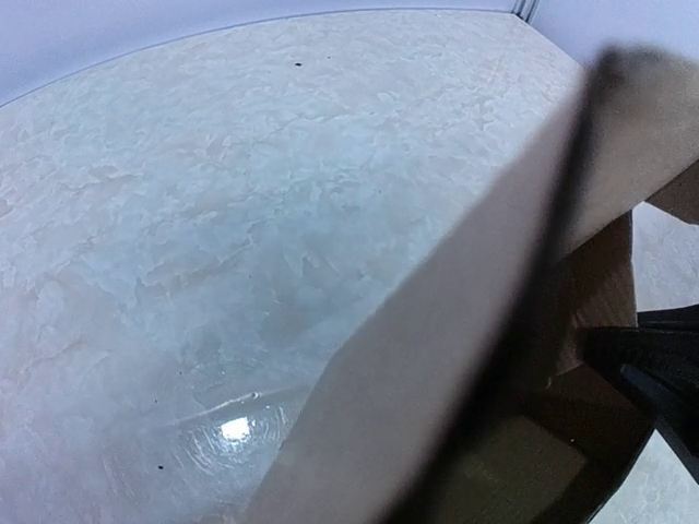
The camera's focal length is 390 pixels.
does the camera sit more than 20 centimetres from pixel x=485, y=176
Answer yes or no.
yes
What is the depth separation between pixel x=49, y=247 and pixel x=382, y=127, the farther of the two? No need to be exact. Spell it out.
ten centimetres
Compute the depth of pixel x=27, y=149 in camera coordinates. No need to be exact. Spell it out.
twenty-seven centimetres
Pixel x=390, y=255 or pixel x=187, y=99: which one is nearer the camera?
pixel x=390, y=255
Does the gap between the lens and pixel x=188, y=377 exceed 40 centimetres? Answer yes or no.
no
Distance, pixel x=485, y=176 to pixel x=188, y=377? No need to be exact. Spell it out.
twenty-seven centimetres
